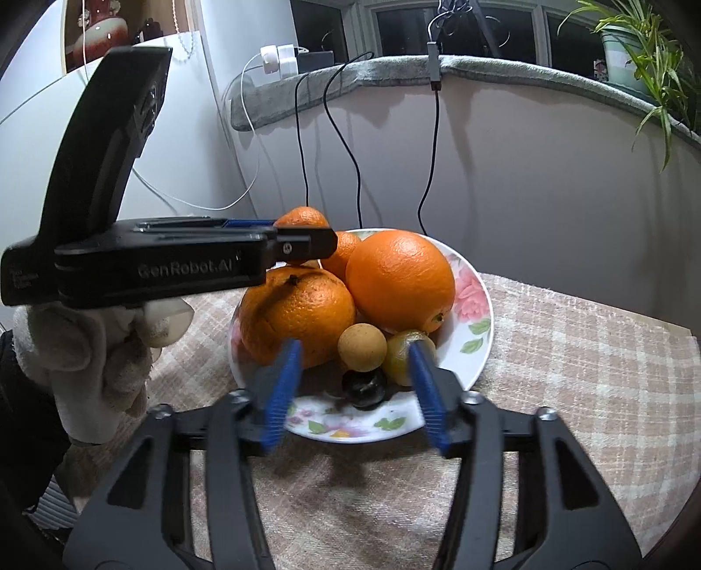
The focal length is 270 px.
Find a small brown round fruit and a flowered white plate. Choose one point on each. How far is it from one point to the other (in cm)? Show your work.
Small brown round fruit: pixel (361, 343), depth ≈ 12.6 cm
Flowered white plate: pixel (320, 414), depth ≈ 13.0 cm
Gap in the image plane ≈ 4.7 cm
Depth gap = 13.0 − 12.6 = 0.4 cm
Distance = √(gap in the image plane² + depth gap²) = √(4.7² + 0.4²) = 4.7 cm
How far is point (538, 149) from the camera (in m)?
0.253
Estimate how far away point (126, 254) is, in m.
0.060
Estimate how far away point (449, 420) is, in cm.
6.9
